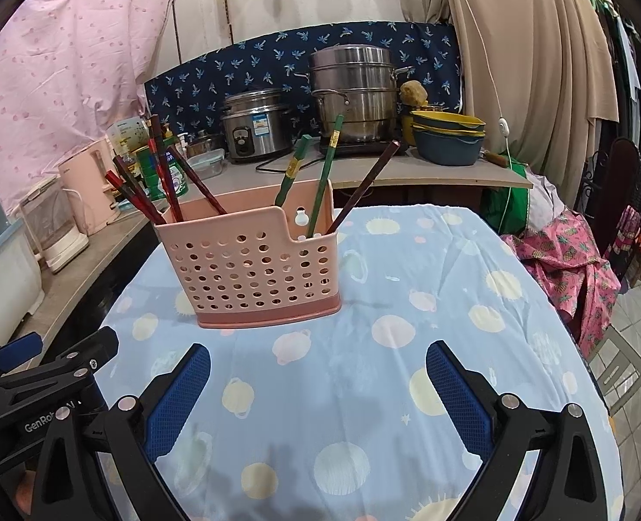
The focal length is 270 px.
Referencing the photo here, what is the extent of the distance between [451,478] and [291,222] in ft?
1.02

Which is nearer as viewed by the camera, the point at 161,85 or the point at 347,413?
the point at 347,413

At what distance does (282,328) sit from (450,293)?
21.9 centimetres

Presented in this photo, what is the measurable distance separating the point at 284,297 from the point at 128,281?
2.047ft

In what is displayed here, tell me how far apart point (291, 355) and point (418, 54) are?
3.932 feet

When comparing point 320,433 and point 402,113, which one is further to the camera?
point 402,113

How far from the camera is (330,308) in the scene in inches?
12.62

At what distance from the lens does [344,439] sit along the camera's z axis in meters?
0.19

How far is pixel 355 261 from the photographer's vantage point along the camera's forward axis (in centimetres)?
39.7

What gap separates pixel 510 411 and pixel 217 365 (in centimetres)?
28.1

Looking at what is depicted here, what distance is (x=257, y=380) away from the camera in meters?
0.25

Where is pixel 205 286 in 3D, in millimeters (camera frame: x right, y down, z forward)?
(-130, 29, 282)

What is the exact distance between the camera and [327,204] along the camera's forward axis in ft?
0.96

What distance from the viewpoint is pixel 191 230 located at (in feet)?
0.77

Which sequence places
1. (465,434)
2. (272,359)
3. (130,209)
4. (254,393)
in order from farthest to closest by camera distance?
(130,209) > (272,359) > (254,393) > (465,434)

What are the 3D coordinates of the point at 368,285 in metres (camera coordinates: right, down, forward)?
(0.064, 0.033, 0.350)

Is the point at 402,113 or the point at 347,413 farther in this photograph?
the point at 402,113

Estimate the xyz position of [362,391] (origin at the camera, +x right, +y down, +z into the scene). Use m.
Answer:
(0.040, 0.122, 0.229)

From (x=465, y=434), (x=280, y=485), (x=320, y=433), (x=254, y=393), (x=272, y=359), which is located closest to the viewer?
(x=465, y=434)

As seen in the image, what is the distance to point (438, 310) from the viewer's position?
0.983 ft

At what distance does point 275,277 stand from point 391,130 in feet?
2.43

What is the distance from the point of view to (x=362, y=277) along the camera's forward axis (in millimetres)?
367

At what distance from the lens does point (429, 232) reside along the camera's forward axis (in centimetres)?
44.9
